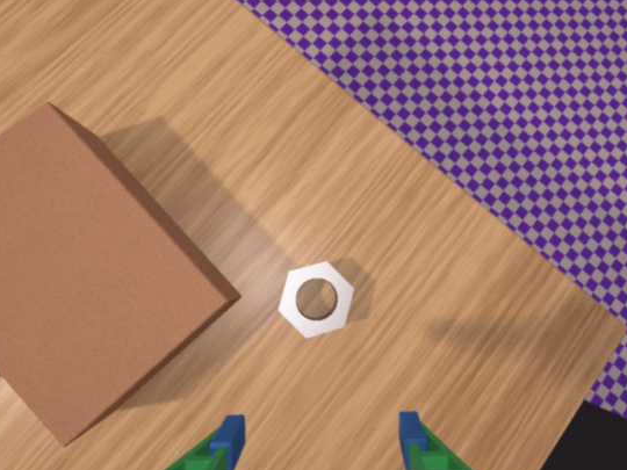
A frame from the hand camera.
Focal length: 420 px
From where the picture was taken, the nut at [324, 323] is about 24.1 centimeters away.
Seen from the camera, the surface at [617, 261] lies further off than the box at [66, 270] by about 72.3 centimeters.
The distance between the lens and the surface at [93, 407] is 20.2 centimeters.
The camera's distance to the surface at [401, 117] comes out to 94.9 centimeters.
The depth of the surface at [336, 341] is 26.0 centimeters.
The surface at [448, 383] lies at roughly 26.0 centimeters from the camera.
The range from the camera to the surface at [245, 19] is 27.9 centimeters.
As far as I can tell, the surface at [419, 371] is 26.0 centimeters from the camera.
